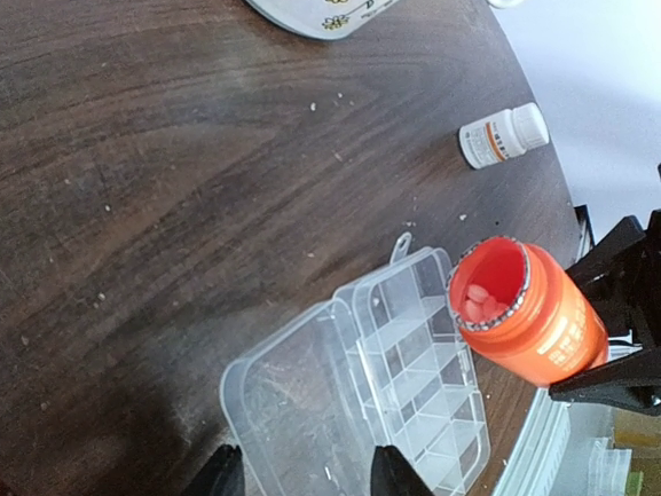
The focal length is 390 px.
> If the photo is trimmed a little at a time from the bottom, which of the lid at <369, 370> or the cap at <529, 124> gets cut off first?
the lid
> If some code reports x(the lid) > x(the cap at <529, 124>) for this photo, which way across the image, right or left, does its x-axis run?
left
> Which way, right or left, should you tell someone standing in front of the camera and facing it to turn so the orange bottle at <521, 315> is straight ahead?
left
> For someone opposite the camera, to bring the cap at <529, 124> closer to the lid, should I say move it to your right or left?
right
